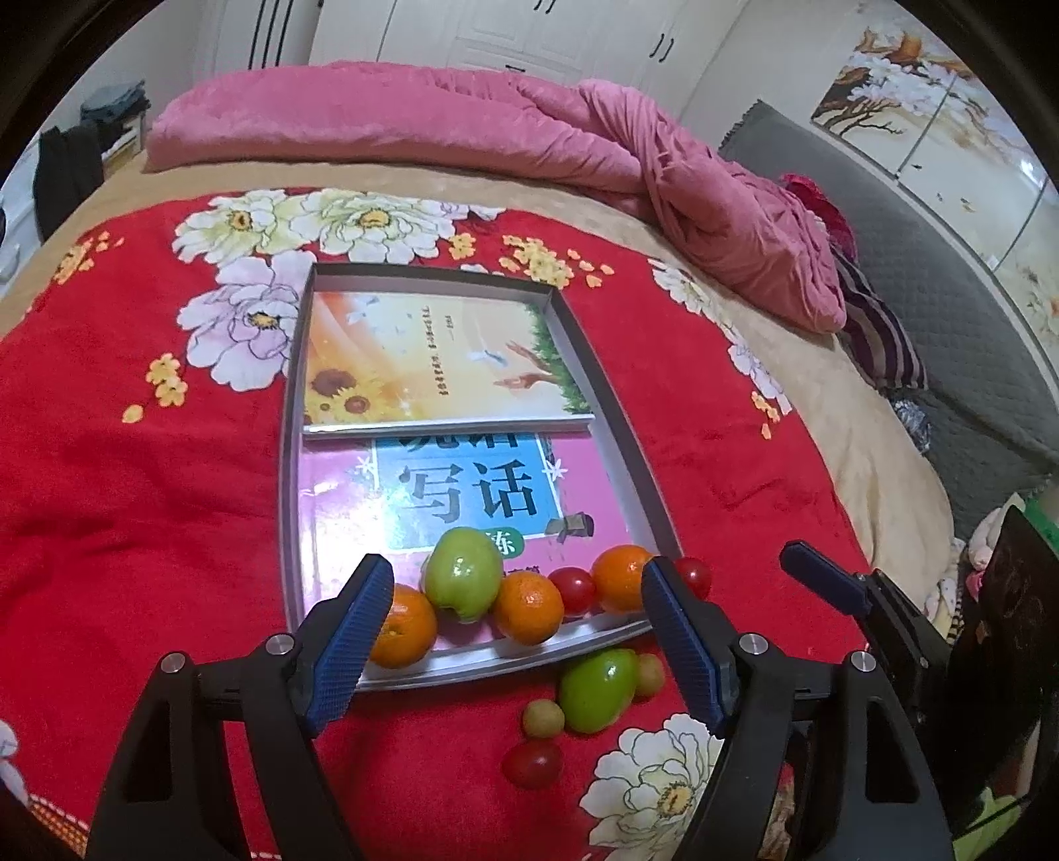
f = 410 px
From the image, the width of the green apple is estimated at 36 mm.
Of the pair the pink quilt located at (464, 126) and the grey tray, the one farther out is the pink quilt.
